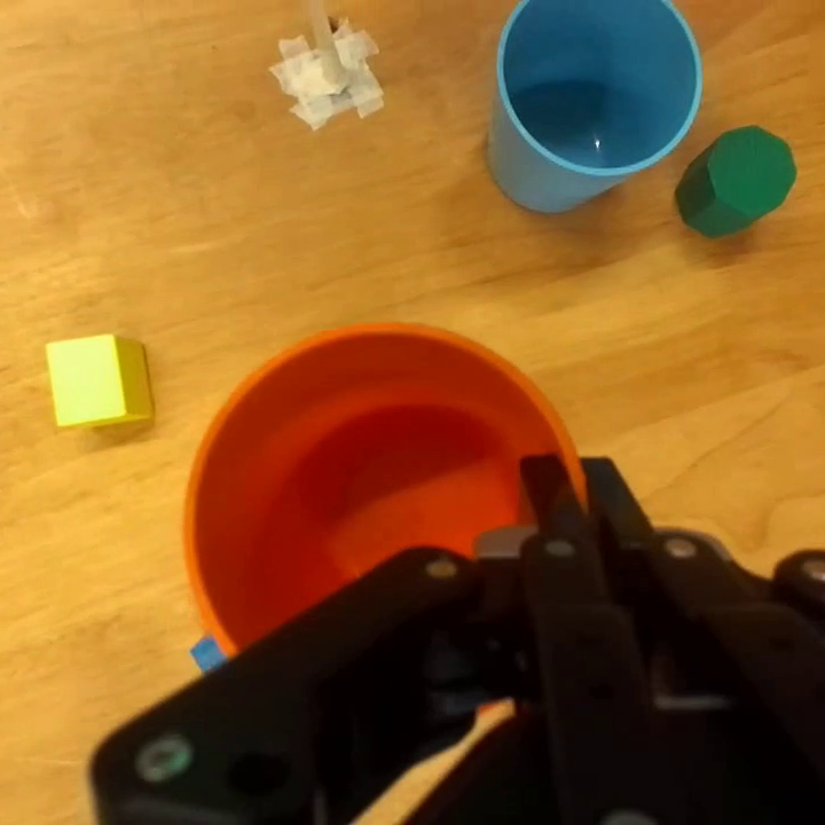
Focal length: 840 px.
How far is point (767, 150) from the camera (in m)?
0.362
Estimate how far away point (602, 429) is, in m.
0.389
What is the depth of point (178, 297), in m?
0.377
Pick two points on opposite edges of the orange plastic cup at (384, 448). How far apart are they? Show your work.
Actual span ≈ 7.3 cm
Opposite edges: (185, 533), (534, 385)
Span in the image = √((534 - 185)² + (533 - 385)²) = 379 px
